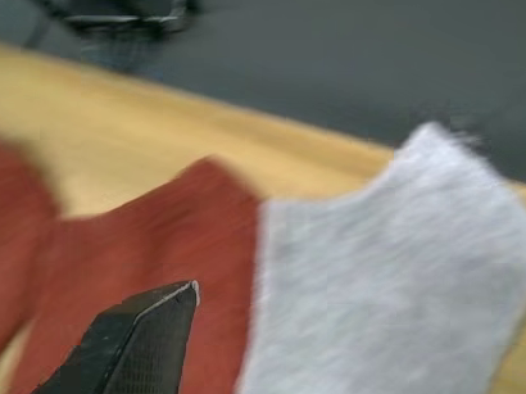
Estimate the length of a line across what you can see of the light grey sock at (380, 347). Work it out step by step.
Real size ≈ 8.0 cm
Opposite edges: (253, 325), (495, 368)
Size in the image = √((495 − 253)² + (368 − 325)²) = 246 px
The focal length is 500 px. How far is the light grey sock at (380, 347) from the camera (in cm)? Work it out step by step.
Distance = focal length × real size ÷ size in the image = 500 × 8.0 ÷ 246 = 16.3 cm
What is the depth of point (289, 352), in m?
0.165
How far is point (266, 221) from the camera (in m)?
0.175
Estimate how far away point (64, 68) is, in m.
0.195
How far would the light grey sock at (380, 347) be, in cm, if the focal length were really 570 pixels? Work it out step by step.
Distance = focal length × real size ÷ size in the image = 570 × 8.0 ÷ 246 = 18.5 cm
